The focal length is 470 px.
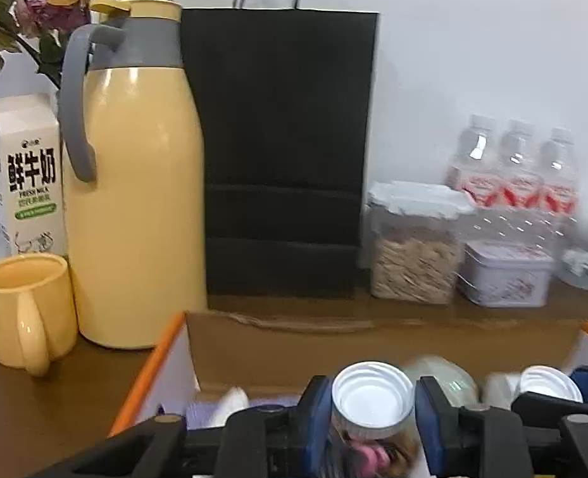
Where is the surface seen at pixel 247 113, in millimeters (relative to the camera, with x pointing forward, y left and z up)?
(506, 53, 137)

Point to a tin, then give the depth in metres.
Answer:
(506, 273), 0.522 metres

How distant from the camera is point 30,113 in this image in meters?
0.456

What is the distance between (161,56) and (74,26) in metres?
0.129

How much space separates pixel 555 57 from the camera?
56.9cm

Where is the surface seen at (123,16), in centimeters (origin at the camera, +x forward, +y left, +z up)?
(35.8, 15.4, 19.1)

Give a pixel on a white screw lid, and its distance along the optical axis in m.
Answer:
(371,395), 0.145 m

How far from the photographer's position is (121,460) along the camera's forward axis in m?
0.085

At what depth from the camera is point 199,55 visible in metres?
0.493

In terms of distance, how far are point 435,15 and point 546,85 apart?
0.189 metres

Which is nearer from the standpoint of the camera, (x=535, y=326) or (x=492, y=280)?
(x=535, y=326)

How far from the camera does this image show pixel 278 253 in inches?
21.15

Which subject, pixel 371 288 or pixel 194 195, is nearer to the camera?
pixel 194 195

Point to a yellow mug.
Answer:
(26,314)

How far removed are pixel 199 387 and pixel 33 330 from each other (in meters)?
0.142

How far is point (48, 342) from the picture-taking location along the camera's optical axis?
373 mm

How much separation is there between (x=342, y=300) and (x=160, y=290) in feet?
0.718

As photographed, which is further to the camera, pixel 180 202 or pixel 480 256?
pixel 480 256

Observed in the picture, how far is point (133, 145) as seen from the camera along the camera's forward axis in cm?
37.2

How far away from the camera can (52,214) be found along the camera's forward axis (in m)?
0.487
